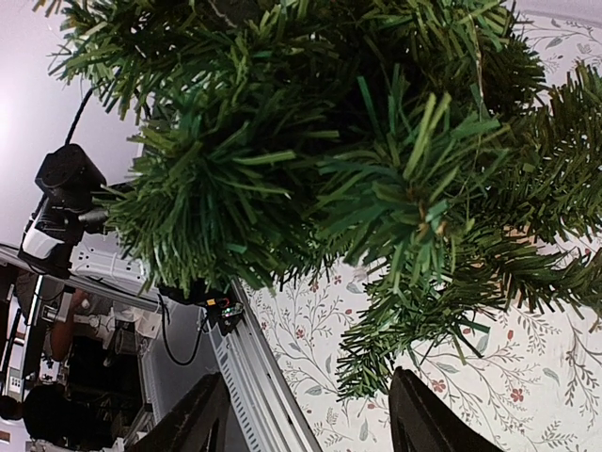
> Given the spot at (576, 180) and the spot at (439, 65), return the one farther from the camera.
spot at (576, 180)
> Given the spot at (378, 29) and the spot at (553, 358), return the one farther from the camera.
spot at (553, 358)
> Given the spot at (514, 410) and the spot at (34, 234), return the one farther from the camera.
spot at (34, 234)
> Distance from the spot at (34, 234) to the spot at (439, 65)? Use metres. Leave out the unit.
0.446
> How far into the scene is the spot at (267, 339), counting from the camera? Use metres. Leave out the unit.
0.521
